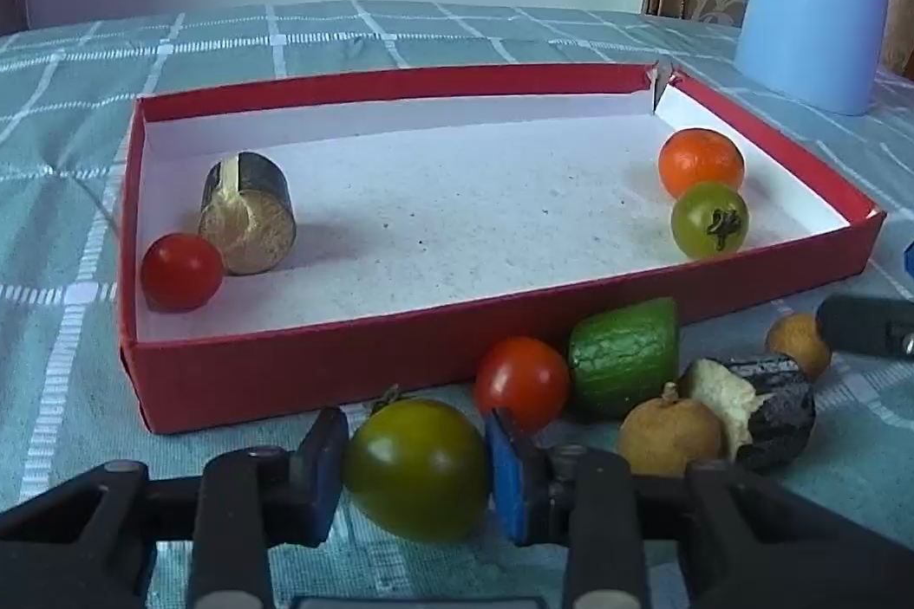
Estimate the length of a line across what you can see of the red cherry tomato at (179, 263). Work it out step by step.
Physical size ≈ 2.6 cm
Endpoints: (174, 233), (188, 311)
Apparent size = √((188 - 174)² + (311 - 233)²) = 79 px
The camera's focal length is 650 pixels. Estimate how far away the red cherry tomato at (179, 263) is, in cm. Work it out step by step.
Distance from the camera = focal length × physical size / apparent size = 650 × 2.6 / 79 = 21.4 cm
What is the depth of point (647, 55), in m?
0.547
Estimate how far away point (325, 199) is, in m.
0.277
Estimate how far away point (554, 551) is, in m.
0.144
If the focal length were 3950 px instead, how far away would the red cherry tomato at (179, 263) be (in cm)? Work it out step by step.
Distance from the camera = focal length × physical size / apparent size = 3950 × 2.6 / 79 = 130.0 cm
